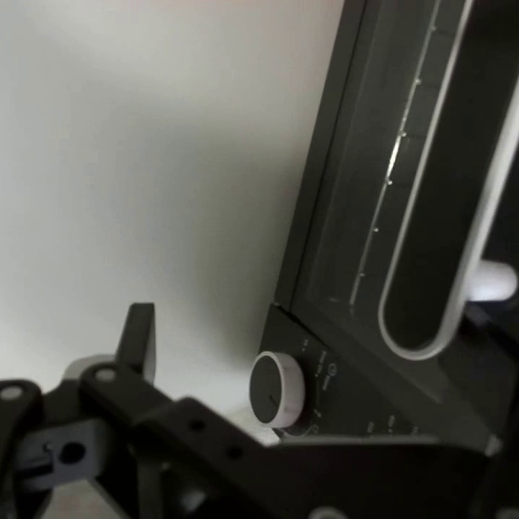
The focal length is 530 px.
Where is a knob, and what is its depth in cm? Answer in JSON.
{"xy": [278, 384], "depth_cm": 29.0}
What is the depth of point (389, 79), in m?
0.270
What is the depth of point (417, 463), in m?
0.091
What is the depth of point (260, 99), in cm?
32.4
